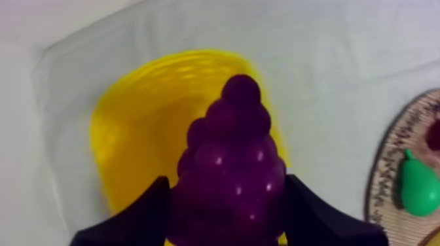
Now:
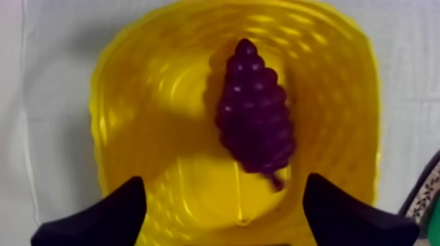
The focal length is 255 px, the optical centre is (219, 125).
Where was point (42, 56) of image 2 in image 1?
[58, 121]
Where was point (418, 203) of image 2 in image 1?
[380, 176]
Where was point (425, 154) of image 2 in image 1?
[374, 131]
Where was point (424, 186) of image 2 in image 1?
[381, 159]
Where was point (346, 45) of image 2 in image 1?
[241, 68]
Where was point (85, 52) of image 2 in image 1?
[89, 113]
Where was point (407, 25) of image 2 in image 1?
[326, 30]
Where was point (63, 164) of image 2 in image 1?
[86, 199]
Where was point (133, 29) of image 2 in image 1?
[110, 93]
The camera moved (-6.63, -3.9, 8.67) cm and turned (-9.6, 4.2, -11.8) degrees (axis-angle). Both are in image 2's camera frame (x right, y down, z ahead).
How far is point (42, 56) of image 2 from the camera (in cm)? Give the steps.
Same point in image 1: (58, 121)
Lens distortion: too large to triangulate
Depth by eye ≈ 27.6 cm
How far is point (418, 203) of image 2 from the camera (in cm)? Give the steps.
Same point in image 1: (380, 176)
Lens distortion: too large to triangulate
Depth by eye ≈ 24.1 cm
